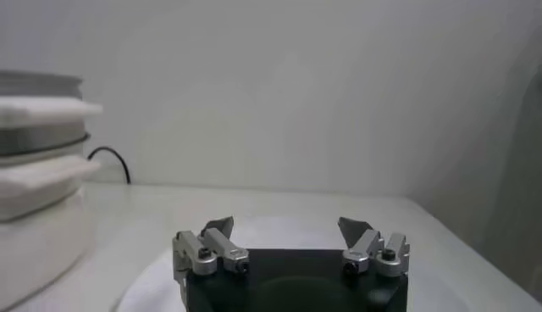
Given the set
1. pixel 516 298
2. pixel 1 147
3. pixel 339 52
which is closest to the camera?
pixel 1 147

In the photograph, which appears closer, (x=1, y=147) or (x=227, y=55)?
(x=1, y=147)

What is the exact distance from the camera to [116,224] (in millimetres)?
437

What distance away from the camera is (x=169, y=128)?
59.6cm

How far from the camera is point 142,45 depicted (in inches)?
22.25

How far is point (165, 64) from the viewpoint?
1.870 feet

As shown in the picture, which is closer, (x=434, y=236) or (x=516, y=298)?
(x=516, y=298)

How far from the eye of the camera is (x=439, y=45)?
52.8 centimetres

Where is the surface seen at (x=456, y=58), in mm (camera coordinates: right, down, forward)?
(353, -191, 531)

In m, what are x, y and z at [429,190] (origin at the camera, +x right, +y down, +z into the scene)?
(0.336, 0.071, 0.596)

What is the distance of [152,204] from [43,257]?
0.775 ft

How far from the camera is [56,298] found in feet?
0.915

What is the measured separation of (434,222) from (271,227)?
0.302 m

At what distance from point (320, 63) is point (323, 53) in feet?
0.059

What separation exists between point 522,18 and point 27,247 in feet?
2.672

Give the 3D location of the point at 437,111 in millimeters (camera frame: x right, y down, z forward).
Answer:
(330, -92, 557)

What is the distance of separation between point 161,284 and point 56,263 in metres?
0.126

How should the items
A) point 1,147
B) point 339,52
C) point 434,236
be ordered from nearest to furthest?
1. point 1,147
2. point 434,236
3. point 339,52

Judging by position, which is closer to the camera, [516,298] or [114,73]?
[516,298]

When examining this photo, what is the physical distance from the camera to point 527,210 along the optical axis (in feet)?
1.949

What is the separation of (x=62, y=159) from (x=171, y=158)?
33.1 cm

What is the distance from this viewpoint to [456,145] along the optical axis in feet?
1.872

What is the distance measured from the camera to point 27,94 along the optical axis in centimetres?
25.4
